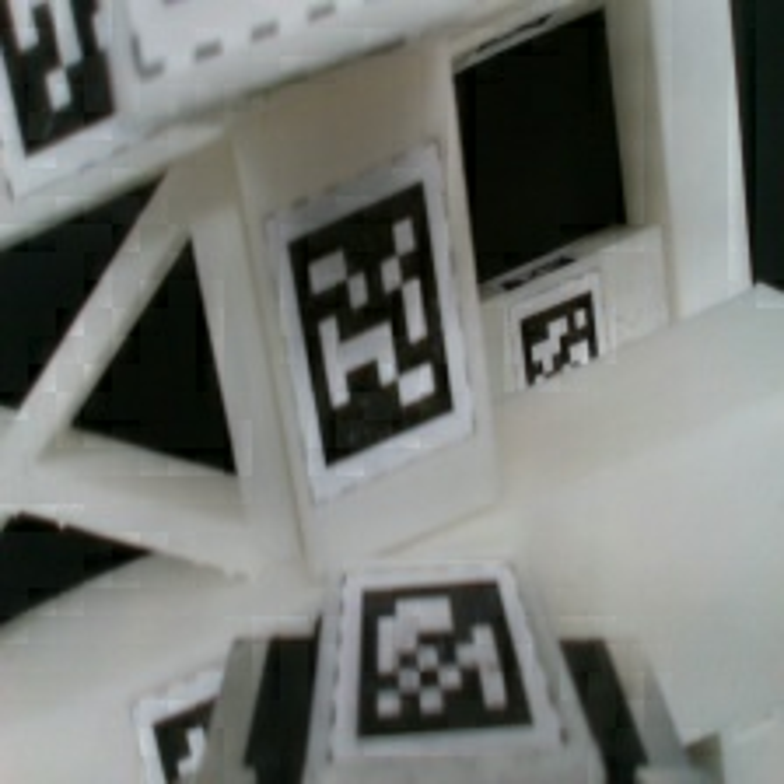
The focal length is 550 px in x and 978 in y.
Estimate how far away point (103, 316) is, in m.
0.09
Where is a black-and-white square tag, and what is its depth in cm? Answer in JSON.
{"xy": [372, 323], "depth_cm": 8.0}
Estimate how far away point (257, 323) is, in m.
0.09
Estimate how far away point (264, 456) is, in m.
0.09
